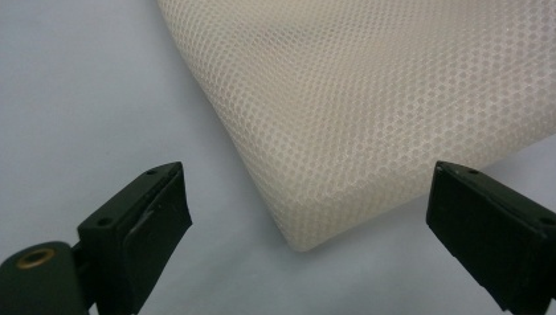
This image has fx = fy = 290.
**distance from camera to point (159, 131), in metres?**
0.181 m

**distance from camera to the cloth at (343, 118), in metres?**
0.151 m

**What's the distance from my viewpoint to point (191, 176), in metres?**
0.170 m

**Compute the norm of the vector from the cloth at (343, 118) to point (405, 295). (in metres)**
0.099 m

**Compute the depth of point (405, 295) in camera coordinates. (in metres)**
0.151 m

